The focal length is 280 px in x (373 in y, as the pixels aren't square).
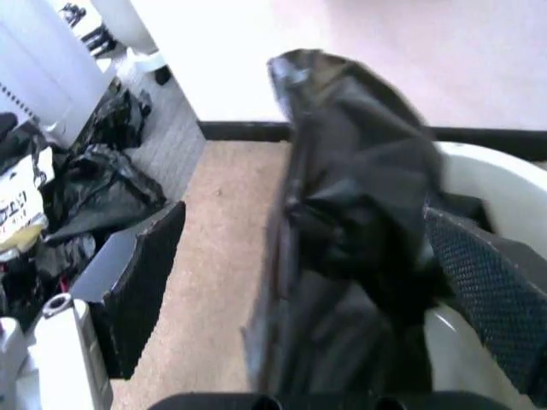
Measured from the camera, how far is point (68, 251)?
0.74m

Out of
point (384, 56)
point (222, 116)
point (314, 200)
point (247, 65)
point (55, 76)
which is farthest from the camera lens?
point (55, 76)

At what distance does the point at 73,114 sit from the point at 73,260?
0.54 m

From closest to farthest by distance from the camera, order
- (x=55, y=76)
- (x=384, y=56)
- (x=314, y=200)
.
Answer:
(x=314, y=200) < (x=384, y=56) < (x=55, y=76)

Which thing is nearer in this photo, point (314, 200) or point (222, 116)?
point (314, 200)

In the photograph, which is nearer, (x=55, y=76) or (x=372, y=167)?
(x=372, y=167)

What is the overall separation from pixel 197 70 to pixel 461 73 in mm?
554

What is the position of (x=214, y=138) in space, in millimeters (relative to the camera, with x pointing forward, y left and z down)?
(853, 172, -153)

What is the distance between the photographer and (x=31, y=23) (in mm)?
914

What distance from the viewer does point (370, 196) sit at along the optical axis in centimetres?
18.5

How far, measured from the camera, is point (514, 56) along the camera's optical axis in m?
0.40

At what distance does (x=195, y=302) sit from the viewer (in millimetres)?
629

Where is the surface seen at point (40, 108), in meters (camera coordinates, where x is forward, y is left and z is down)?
(0.949, 0.792, -0.248)

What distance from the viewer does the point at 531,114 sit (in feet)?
1.46

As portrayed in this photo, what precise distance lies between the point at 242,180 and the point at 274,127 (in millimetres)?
134

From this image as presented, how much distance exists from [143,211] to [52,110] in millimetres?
533

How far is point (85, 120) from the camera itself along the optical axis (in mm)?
1103

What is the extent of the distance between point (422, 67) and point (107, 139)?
0.95m

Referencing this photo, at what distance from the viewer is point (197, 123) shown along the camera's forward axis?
843 mm

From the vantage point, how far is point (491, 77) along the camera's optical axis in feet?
1.41

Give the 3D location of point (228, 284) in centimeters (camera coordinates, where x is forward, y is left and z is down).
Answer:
(61.9, 9.3, 13.2)

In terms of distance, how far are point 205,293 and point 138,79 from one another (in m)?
0.97
